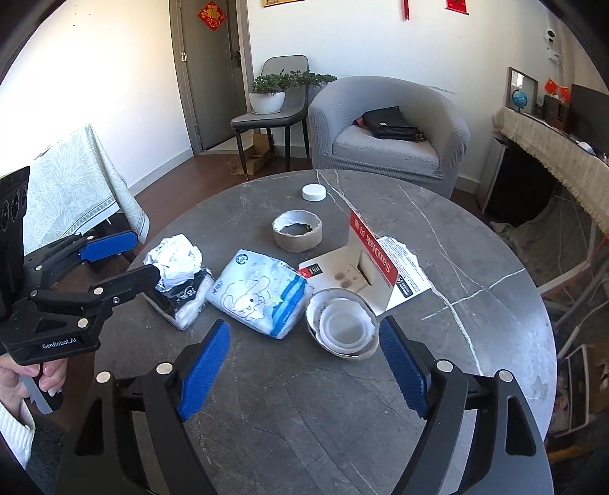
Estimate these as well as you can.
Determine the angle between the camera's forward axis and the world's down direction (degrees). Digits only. 47
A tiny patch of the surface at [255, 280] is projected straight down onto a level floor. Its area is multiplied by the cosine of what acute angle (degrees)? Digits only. 11
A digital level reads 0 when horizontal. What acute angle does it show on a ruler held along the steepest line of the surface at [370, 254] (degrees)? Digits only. 86
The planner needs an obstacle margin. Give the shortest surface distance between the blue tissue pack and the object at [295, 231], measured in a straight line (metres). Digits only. 0.032
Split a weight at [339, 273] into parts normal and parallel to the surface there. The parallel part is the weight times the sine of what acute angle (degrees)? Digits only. 4
